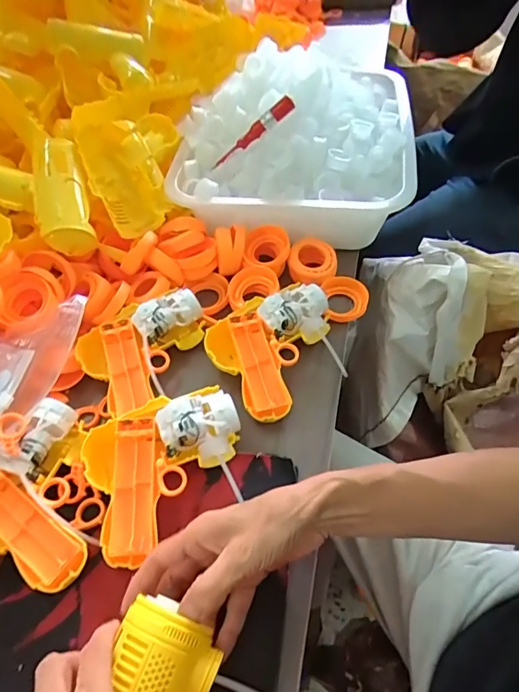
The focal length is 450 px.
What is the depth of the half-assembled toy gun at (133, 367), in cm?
47.0
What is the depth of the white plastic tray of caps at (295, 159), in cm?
60.9
